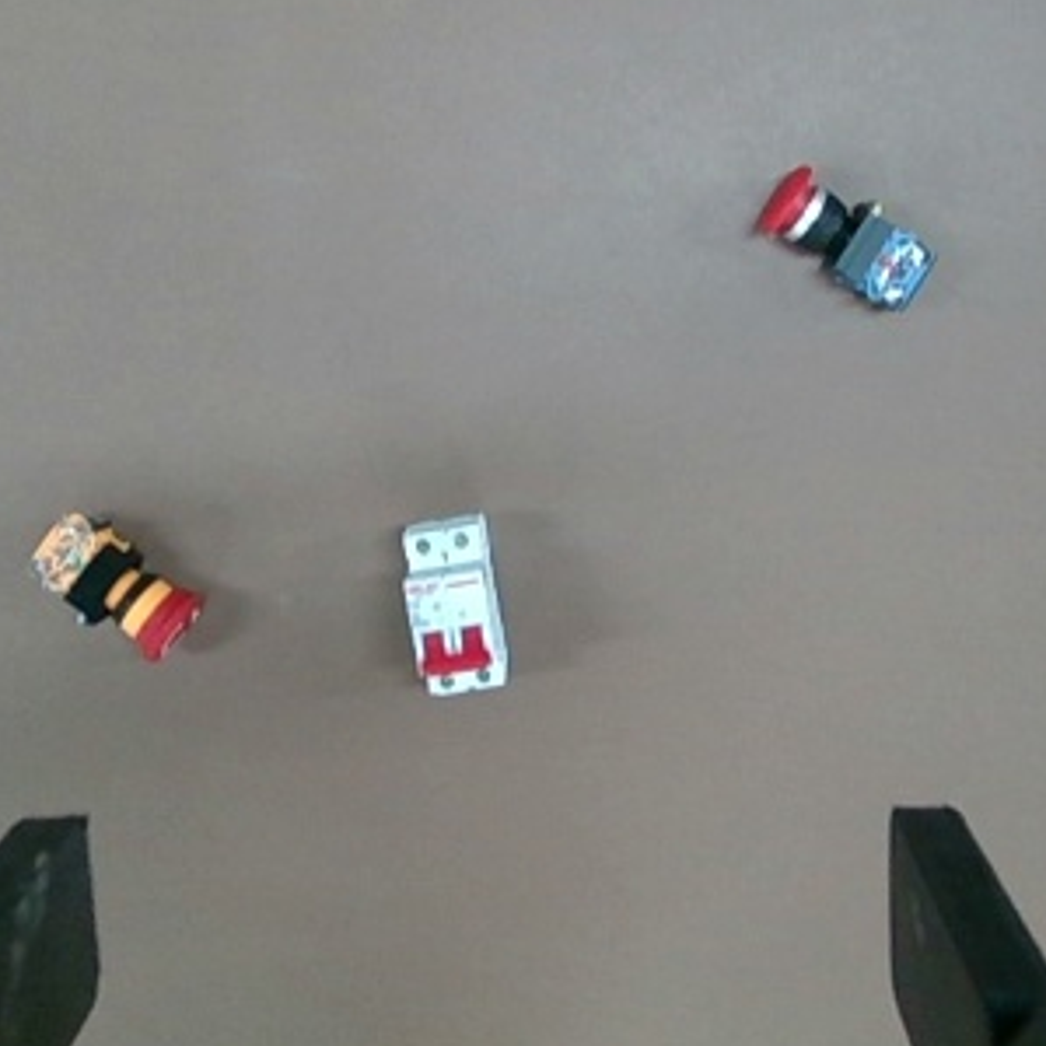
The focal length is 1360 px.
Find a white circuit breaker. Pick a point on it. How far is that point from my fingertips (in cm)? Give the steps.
Where the fingertips would meet: at (492, 834), depth ≈ 16.4 cm
White circuit breaker: at (453, 606), depth ≈ 60.1 cm
Forward = object depth - fingertip depth = 60.1 - 16.4 = 43.7 cm
Right of the fingertips ≈ -4.6 cm
Down from the fingertips ≈ 5.8 cm
Distance = √(forward² + right² + down²) = √(43.7² + (-4.6)² + 5.8²) = 44.3 cm
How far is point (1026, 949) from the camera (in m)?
0.12
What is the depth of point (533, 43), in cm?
65.2
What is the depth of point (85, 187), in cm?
65.4
